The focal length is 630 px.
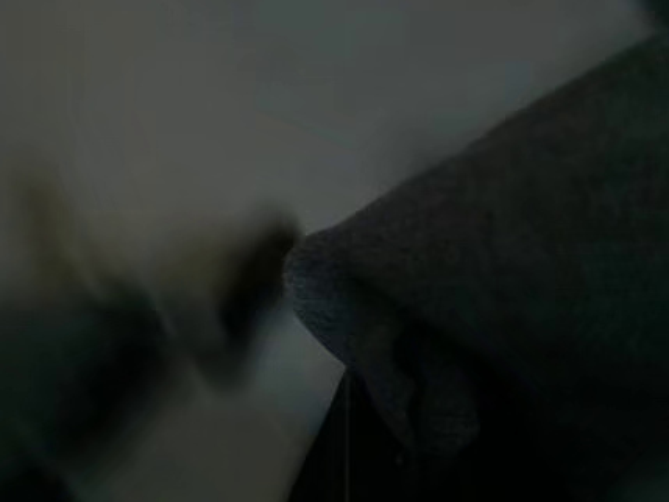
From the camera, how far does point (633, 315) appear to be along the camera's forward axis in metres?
0.065

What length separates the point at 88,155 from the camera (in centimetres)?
73.3

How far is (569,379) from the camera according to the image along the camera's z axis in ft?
0.241

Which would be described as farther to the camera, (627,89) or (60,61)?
(60,61)

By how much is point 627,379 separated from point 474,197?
0.028 m

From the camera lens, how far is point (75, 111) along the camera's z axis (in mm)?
739

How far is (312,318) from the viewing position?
80 mm

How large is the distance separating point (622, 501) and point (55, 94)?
787 millimetres

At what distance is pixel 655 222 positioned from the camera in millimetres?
61

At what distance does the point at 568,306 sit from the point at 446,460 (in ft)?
0.071

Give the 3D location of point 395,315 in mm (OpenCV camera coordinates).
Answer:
(7, 8, 75)

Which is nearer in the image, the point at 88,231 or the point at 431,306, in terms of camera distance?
the point at 431,306

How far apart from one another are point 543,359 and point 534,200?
20mm

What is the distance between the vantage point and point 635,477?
0.242 ft

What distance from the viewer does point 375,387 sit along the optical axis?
0.072 m

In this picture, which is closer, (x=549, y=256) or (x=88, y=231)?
(x=549, y=256)

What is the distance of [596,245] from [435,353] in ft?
0.071

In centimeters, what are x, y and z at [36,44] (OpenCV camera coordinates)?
(-34.2, -23.7, 75.0)

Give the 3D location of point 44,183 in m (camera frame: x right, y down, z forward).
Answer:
(-0.335, -0.078, 0.749)

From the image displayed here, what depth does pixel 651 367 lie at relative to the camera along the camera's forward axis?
0.068 m
